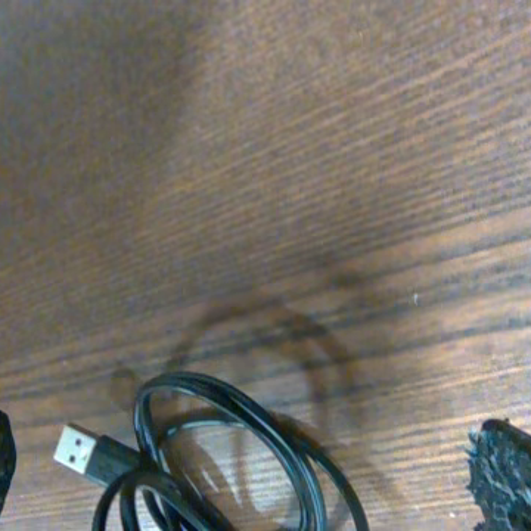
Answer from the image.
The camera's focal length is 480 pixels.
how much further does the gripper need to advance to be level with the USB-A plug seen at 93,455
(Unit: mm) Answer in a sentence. Projected onto the approach axis, the distance from the fingertips to the USB-A plug seen at 93,455 comes to 52 millimetres.
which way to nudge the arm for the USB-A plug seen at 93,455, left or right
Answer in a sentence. To reach the USB-A plug seen at 93,455, the hand has to go left.
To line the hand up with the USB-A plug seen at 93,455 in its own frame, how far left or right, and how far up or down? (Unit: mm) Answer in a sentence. In the gripper frame, pointing the fingers straight at the USB-A plug seen at 93,455 calls for a shift of 54 millimetres left and 59 millimetres down.
